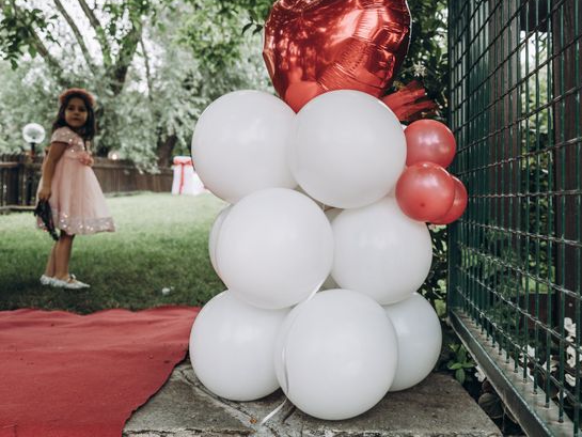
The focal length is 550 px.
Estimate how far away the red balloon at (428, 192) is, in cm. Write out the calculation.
Edges: (395, 192), (455, 192)
Real size ≈ 18.1 cm
Size in pixels = 455 − 395 = 60 px
Distance = focal length × real size / size in pixels = 550 × 18.1 / 60 = 165.9 cm
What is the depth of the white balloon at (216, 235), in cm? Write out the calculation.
Edges: (230, 205), (216, 274)
Real size ≈ 25.5 cm
Size in pixels = √((230 − 216)² + (274 − 205)²) = 70 px
Distance = focal length × real size / size in pixels = 550 × 25.5 / 70 = 200.4 cm
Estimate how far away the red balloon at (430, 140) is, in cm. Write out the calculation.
Edges: (406, 144), (456, 144)
Real size ≈ 16.7 cm
Size in pixels = 456 − 406 = 50 px
Distance = focal length × real size / size in pixels = 550 × 16.7 / 50 = 183.7 cm
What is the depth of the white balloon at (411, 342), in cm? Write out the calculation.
Edges: (412, 293), (417, 384)
Real size ≈ 29.9 cm
Size in pixels = √((417 − 412)² + (384 − 293)²) = 91 px
Distance = focal length × real size / size in pixels = 550 × 29.9 / 91 = 180.7 cm
